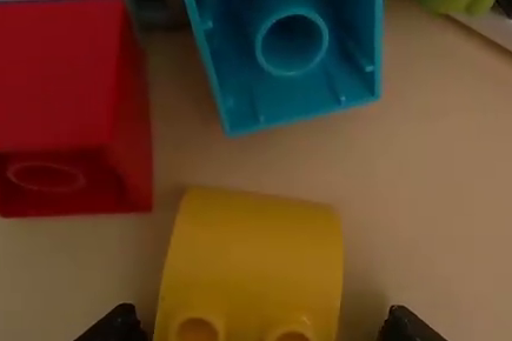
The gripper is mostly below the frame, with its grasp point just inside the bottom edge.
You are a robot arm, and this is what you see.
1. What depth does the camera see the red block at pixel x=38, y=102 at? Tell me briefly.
Somewhere near 67mm.
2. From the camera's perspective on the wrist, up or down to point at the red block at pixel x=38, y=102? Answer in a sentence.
Move up in the image.
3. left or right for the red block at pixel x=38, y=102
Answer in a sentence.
Pretty sure it's left.
